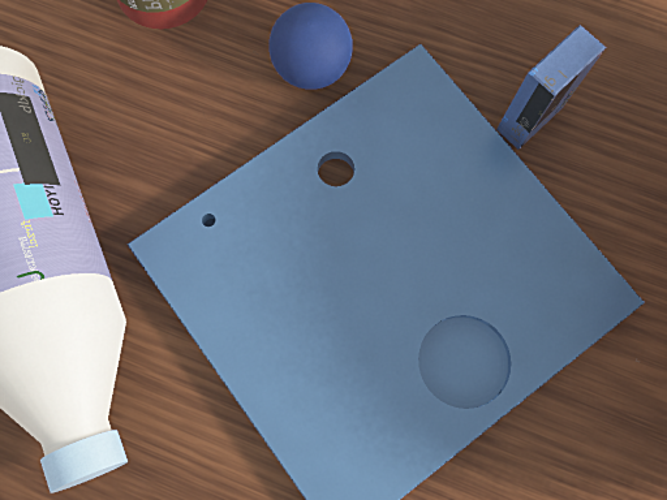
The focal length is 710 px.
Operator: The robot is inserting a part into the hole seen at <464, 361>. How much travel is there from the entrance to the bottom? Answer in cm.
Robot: Around 0.5 cm.
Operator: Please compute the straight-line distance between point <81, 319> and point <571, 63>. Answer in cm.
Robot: Around 22.2 cm.
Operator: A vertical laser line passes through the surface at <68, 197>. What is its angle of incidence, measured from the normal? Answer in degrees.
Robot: Around 70°.
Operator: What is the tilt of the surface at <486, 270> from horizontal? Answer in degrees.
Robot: Around 0°.
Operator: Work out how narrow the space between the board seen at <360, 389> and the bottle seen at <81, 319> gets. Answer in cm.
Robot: Around 1.4 cm.
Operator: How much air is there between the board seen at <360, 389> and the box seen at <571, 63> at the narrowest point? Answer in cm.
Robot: Around 0.4 cm.
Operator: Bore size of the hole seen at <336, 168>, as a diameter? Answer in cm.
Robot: Around 1.8 cm.
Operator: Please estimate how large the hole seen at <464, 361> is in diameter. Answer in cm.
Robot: Around 4.1 cm.
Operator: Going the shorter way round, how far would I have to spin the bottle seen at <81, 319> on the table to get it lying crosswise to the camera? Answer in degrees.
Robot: Around 67°.
